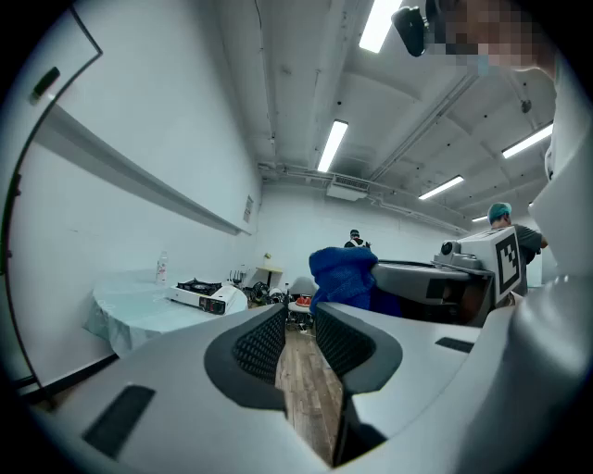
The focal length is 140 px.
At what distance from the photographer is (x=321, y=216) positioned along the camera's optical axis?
3.71 meters

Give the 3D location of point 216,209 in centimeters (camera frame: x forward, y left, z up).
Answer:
(170.0, 107.8, 34.6)

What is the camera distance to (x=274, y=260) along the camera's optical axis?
344.6 centimetres

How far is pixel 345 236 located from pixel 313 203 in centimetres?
124.4

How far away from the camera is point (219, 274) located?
7.459ft

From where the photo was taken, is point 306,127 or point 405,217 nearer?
point 306,127

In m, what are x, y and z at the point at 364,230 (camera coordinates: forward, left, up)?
(3.694, -1.879, 0.155)

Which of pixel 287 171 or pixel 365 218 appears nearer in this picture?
pixel 287 171

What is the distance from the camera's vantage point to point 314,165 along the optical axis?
295.1 centimetres

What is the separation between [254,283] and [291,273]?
37.85 inches

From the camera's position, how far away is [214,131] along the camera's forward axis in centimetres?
122.8

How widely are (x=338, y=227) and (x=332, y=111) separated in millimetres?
2656

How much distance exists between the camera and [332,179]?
10.741ft

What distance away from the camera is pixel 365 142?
2284 millimetres

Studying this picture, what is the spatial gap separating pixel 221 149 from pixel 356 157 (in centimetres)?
268.6

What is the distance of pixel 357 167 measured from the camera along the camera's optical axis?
3.07 metres
